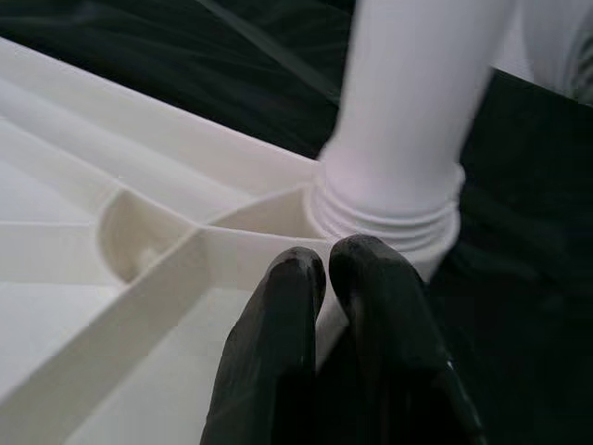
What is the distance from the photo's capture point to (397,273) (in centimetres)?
7.3

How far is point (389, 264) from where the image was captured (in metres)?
0.077

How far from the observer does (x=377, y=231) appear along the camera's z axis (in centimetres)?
12.4

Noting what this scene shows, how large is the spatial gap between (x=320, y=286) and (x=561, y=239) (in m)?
0.142

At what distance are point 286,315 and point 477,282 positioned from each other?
0.346 feet

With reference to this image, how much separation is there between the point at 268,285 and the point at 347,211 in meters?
0.055

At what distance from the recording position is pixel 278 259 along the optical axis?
0.089 metres

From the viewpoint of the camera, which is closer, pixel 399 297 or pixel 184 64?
pixel 399 297

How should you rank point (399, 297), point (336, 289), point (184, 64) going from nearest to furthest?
point (399, 297) < point (336, 289) < point (184, 64)

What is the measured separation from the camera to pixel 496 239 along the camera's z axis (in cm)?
16.2

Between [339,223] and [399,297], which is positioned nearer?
[399,297]

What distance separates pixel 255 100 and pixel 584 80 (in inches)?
8.57

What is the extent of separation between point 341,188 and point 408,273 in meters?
0.052

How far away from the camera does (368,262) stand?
0.259 ft

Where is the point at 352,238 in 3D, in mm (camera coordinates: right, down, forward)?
(15, 6, 97)

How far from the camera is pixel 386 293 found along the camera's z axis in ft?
0.226

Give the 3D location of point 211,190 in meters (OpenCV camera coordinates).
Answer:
(-0.038, -0.012, 0.166)

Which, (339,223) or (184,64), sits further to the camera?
(184,64)

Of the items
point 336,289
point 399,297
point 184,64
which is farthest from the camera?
point 184,64

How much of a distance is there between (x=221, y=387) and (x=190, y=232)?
0.086 metres

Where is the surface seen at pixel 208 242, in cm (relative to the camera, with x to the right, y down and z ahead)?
(-3.2, 0.9, 13.8)

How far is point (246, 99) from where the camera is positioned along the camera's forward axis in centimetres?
27.4

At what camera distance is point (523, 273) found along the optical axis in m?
0.150
